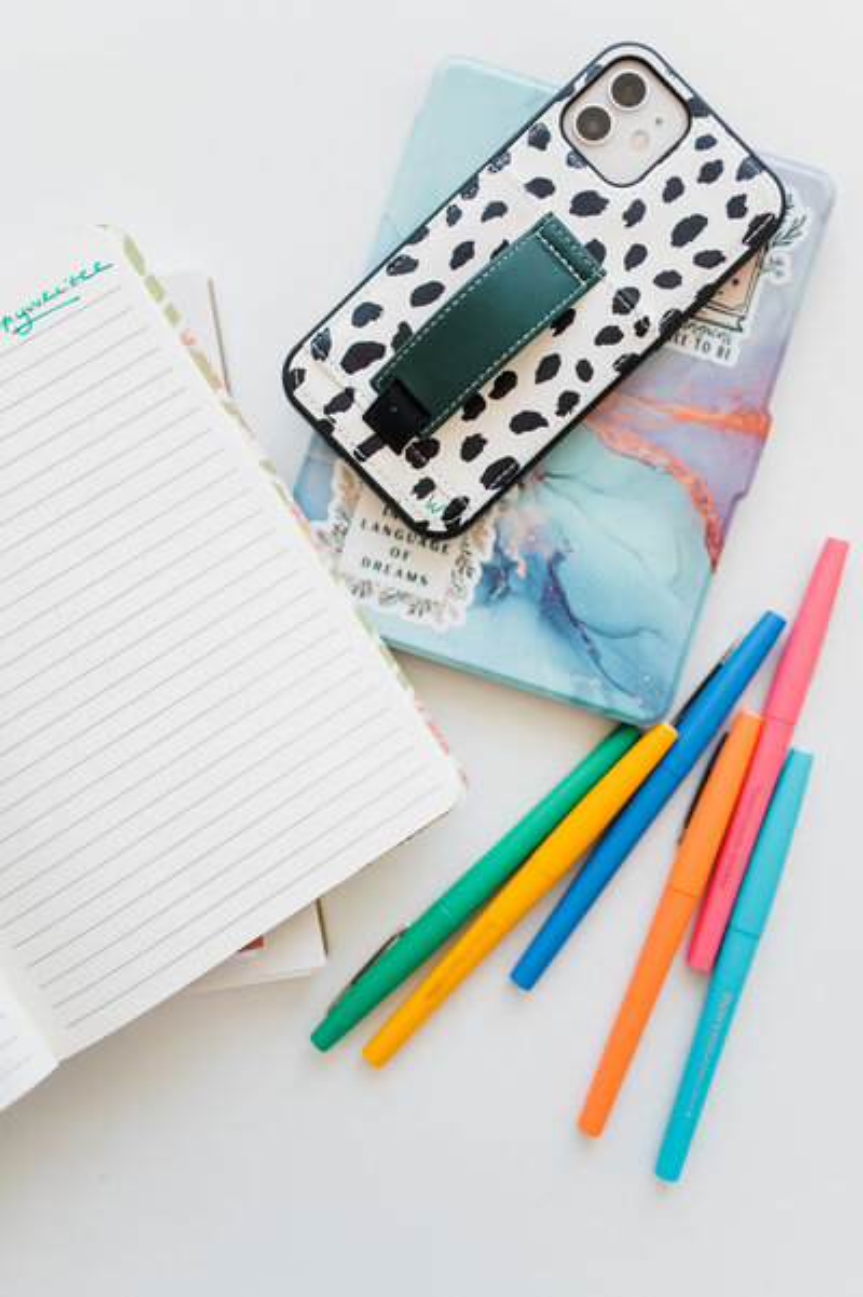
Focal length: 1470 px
1. Please tell me the depth of the felt tip pen at 734,961 as seen from the camera.
about 45.8 cm
2. Please tell me the depth of the spot at pixel 65,495 as seen from the camera.
about 43.2 cm
3. Please tell me the depth of the pink pen at 769,754 as seen from the camera.
about 45.8 cm
